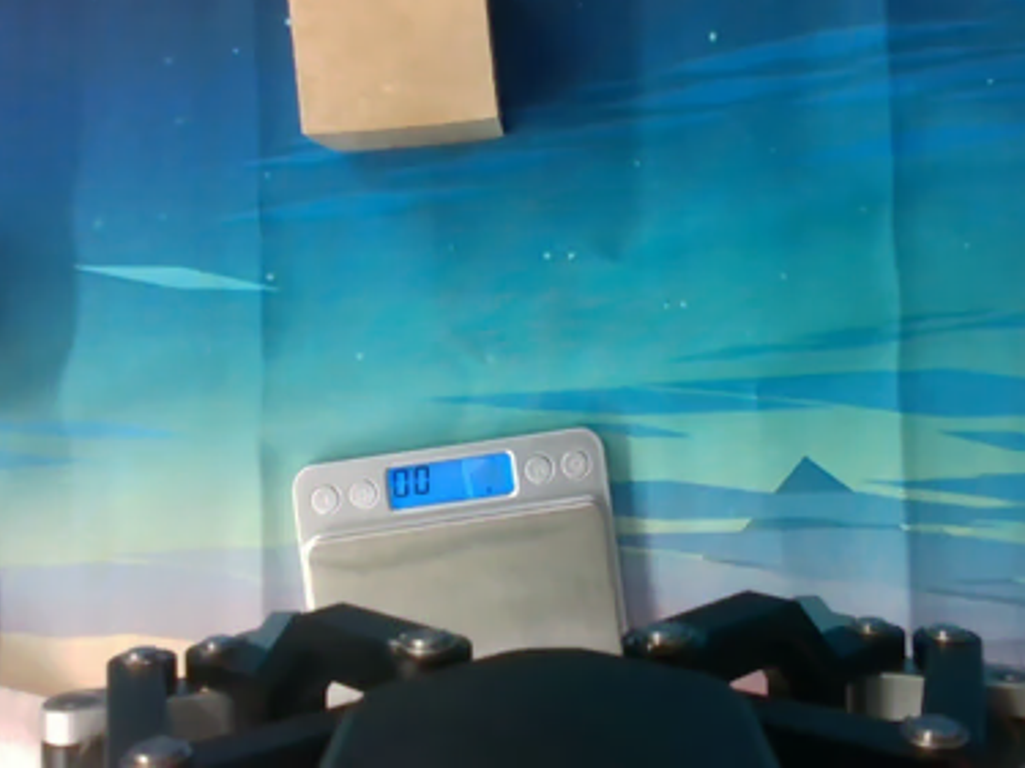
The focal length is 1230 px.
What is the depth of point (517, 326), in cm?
42.7
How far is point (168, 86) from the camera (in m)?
0.425
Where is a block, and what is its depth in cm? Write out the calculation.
Position in the image: (397, 34)
Edge pixels: (293, 47), (488, 27)
Size in pixels = √((488 - 293)² + (47 - 27)²) = 196 px
Real size ≈ 5.9 cm
Depth = focal length × real size / size in pixels = 1230 × 5.9 / 196 = 37.0 cm
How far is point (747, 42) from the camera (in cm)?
42.9
